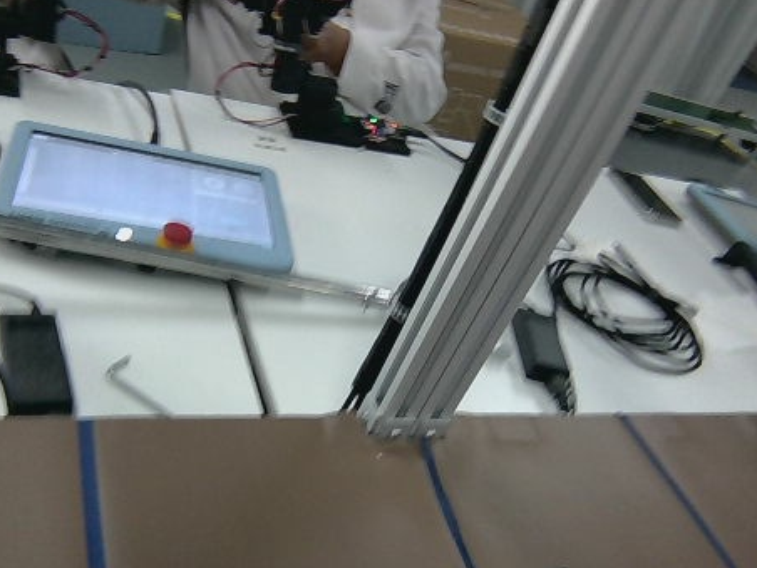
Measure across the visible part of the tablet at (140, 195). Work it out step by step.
Physical span ≈ 29.1 cm
Endpoints: (2, 168), (285, 224)
Span in pixels = √((285 - 2)² + (224 - 168)²) = 288 px
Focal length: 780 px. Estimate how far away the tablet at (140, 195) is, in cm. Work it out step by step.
Distance from the camera = focal length × physical span / span in pixels = 780 × 29.1 / 288 = 78.8 cm
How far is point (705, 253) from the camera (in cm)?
129.8
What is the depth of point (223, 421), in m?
0.563
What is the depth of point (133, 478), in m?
0.504
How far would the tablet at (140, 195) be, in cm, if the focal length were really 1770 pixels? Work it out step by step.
Distance from the camera = focal length × physical span / span in pixels = 1770 × 29.1 / 288 = 178.8 cm
